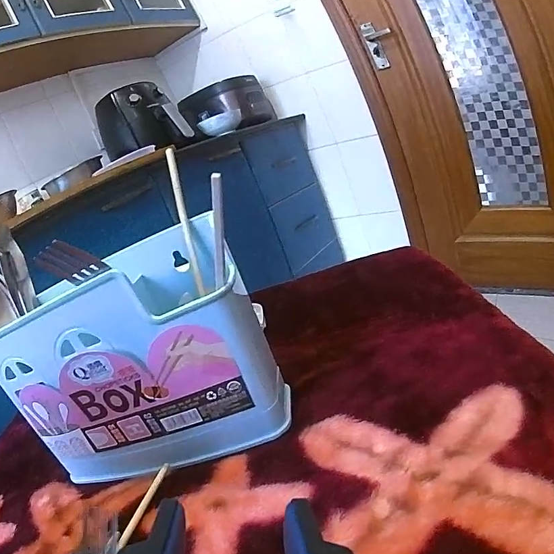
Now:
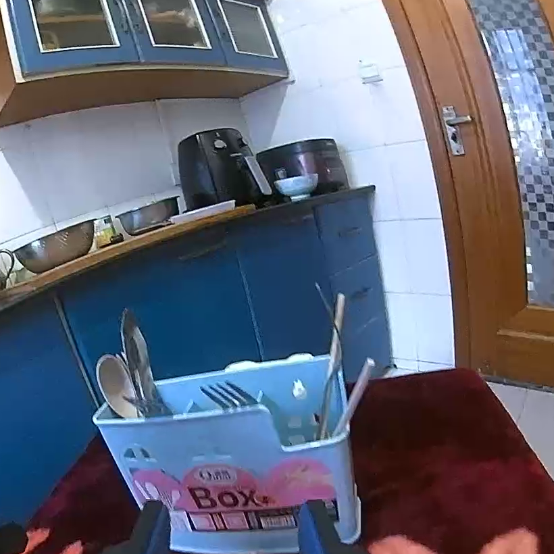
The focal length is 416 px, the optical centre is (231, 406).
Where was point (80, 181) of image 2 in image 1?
[2, 163]
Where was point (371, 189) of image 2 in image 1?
[300, 118]
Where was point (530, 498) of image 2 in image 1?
[500, 353]
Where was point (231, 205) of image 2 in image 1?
[150, 149]
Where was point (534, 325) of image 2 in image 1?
[492, 228]
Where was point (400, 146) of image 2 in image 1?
[323, 70]
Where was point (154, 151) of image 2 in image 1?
[74, 121]
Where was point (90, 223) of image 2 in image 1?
[10, 194]
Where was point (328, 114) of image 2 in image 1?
[245, 54]
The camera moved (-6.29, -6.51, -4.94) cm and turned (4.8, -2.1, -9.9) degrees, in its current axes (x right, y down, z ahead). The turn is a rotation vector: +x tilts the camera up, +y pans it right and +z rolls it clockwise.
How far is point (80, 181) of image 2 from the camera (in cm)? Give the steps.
Match in image 1: (2, 163)
Lens distortion: too large to triangulate
Depth by eye: about 114.7 cm
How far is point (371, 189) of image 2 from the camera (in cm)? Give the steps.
Match in image 1: (300, 118)
Lens distortion: too large to triangulate
Depth by eye: about 136.5 cm
